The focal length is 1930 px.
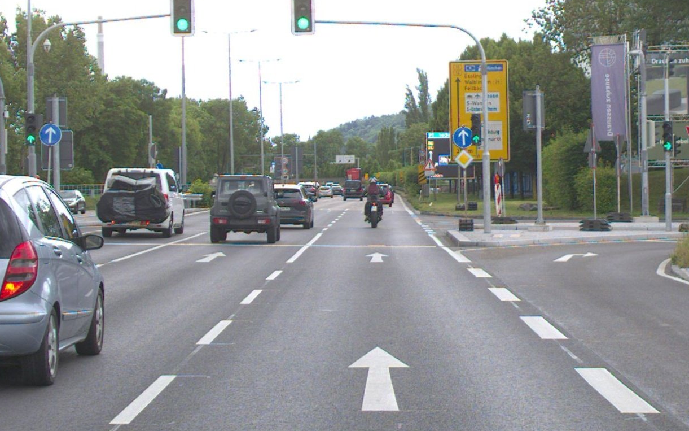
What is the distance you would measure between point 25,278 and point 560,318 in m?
9.75

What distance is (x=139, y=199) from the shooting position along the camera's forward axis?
165 ft

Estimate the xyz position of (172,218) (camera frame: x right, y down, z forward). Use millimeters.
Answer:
(-4455, 90, 50392)

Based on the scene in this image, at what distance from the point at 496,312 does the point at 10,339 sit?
34.9 feet

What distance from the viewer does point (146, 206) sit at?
50.3 metres

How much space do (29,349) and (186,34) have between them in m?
39.1

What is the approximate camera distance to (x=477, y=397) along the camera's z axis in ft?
45.4

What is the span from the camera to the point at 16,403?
1360 cm

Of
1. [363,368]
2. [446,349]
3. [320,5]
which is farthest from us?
[320,5]

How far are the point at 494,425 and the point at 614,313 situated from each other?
10.5 metres

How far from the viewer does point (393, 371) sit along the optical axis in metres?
15.8

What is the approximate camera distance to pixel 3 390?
14.4m

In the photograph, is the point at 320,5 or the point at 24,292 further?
the point at 320,5

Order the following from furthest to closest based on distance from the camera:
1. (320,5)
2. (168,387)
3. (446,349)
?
(320,5), (446,349), (168,387)

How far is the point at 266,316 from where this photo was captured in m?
22.3

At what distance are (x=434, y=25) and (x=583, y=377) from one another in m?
37.2

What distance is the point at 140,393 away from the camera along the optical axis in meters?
14.0

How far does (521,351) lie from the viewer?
57.7 ft

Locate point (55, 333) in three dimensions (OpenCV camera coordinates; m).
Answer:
(-2.05, 0.83, 13.82)

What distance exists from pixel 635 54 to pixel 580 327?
60066mm

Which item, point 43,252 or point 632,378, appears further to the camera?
point 632,378

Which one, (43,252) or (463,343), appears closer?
(43,252)

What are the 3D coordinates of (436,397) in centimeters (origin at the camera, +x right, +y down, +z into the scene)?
(66, 130, 1389)
